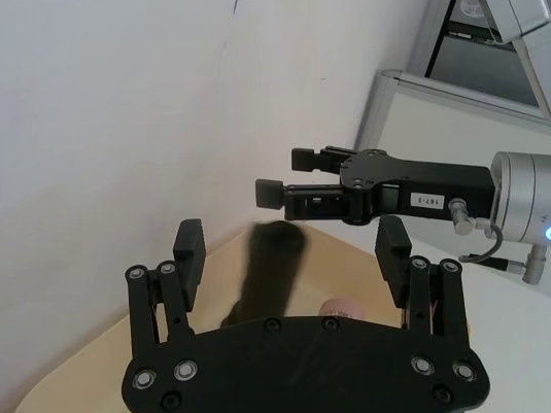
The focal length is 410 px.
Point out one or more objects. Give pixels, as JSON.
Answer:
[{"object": "roll", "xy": [267, 272]}]

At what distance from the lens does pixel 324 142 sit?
1.855 feet

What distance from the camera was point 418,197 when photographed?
240 millimetres

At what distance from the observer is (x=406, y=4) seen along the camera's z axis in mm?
633

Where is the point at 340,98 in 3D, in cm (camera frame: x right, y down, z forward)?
(8.9, -14.8, 54.8)

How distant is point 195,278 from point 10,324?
152mm

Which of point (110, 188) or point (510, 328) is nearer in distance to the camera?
point (110, 188)

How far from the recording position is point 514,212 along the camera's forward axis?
22.5cm

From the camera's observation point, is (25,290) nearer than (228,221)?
Yes

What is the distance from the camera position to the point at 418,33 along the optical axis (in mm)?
767

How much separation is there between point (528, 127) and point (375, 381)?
617 millimetres

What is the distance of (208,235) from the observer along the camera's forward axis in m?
0.393

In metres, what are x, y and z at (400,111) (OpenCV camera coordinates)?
(0.204, -0.155, 0.655)

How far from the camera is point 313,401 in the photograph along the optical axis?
0.342 ft

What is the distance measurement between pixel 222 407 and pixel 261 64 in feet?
0.985

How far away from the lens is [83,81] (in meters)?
0.211

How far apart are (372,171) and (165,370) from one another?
0.603 ft

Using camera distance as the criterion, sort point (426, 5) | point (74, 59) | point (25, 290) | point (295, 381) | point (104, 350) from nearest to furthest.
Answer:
point (295, 381)
point (74, 59)
point (25, 290)
point (104, 350)
point (426, 5)
